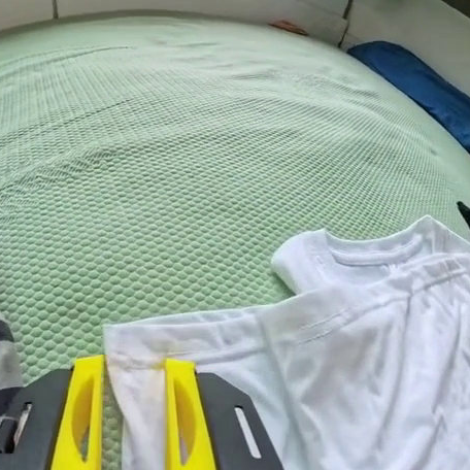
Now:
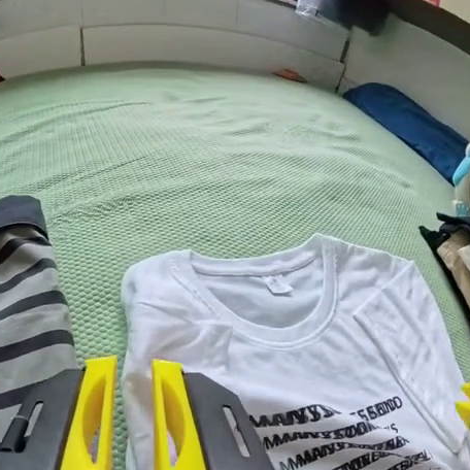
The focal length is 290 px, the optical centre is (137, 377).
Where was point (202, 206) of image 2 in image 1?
[210, 162]
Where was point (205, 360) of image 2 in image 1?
hidden
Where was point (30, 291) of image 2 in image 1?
out of view
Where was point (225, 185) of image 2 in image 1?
[237, 134]
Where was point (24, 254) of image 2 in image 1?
out of view
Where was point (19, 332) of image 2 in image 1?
out of view
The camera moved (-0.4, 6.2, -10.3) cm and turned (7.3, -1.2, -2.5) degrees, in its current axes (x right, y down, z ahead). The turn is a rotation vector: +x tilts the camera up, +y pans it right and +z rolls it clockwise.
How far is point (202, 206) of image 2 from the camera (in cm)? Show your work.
Match in image 1: (210, 162)
Lens distortion: too large to triangulate
Depth ≈ 38.4 cm
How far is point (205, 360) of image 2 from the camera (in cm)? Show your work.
Match in image 1: hidden, so can't triangulate
Depth ≈ 29.5 cm
